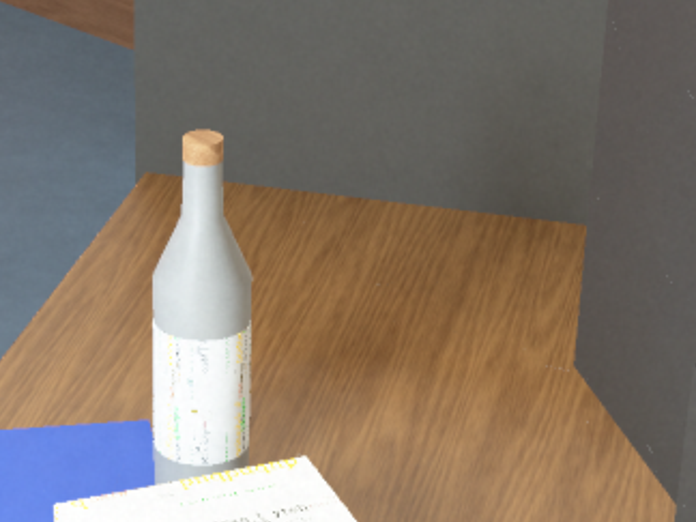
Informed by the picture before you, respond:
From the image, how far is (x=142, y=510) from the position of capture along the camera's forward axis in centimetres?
153.1

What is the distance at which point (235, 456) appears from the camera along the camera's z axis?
164.3 centimetres

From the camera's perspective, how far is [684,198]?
1.368m

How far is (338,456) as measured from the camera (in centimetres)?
172.9

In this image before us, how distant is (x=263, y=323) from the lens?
1.936 meters

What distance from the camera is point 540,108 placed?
6.928 feet

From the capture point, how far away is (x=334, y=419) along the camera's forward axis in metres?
1.782
